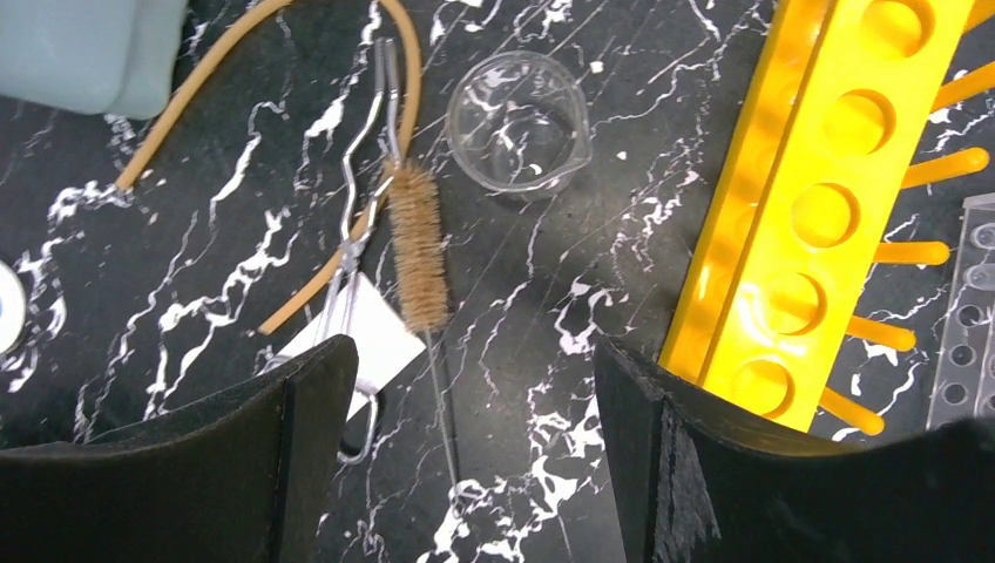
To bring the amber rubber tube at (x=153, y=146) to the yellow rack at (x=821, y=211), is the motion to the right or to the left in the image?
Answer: right
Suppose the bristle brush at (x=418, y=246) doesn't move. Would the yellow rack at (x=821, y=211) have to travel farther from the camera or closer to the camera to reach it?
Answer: farther
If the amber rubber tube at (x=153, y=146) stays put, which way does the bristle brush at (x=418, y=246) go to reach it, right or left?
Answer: left
